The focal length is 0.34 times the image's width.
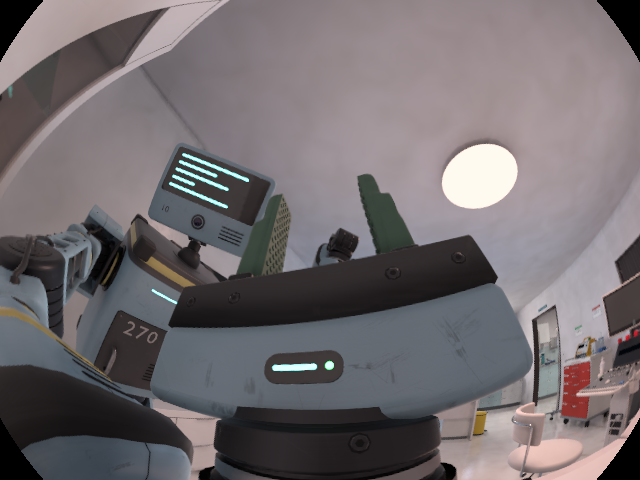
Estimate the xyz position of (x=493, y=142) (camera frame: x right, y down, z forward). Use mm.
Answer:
(1292, -726, 1172)

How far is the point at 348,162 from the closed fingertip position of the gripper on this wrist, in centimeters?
167.3

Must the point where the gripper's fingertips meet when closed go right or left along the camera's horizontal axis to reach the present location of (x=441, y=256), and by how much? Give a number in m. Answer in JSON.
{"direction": "right", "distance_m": 0.034}

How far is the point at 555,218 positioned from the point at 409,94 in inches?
88.39

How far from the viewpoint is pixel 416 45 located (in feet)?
2.693

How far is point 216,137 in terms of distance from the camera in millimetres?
1648

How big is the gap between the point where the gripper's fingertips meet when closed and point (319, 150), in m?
1.643

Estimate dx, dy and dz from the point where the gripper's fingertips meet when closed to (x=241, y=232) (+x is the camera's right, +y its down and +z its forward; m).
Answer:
(-0.202, 0.011, 0.389)

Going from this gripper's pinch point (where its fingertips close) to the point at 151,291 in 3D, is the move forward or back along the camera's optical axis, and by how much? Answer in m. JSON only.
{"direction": "forward", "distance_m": 0.231}

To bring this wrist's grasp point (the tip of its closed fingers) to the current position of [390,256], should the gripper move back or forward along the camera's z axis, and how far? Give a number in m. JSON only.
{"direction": "back", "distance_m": 0.086}

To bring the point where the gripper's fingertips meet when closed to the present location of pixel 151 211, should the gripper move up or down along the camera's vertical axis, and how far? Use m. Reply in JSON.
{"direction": "up", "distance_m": 0.046}

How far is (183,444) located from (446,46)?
62.75 inches

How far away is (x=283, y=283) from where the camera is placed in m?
0.067

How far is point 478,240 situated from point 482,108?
5.387ft

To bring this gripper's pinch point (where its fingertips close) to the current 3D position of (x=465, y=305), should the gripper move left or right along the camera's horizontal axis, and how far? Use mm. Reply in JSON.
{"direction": "right", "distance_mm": 34}

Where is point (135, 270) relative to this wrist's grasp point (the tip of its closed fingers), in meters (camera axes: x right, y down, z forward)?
(-0.387, 0.094, 0.195)

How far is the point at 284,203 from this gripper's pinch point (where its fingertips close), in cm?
2.7

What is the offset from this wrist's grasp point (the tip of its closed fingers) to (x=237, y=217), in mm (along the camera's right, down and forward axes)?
(-212, -27, 383)

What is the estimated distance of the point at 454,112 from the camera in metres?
1.109

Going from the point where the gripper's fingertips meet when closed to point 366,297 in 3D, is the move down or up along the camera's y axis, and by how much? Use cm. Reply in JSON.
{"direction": "down", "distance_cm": 4.5}
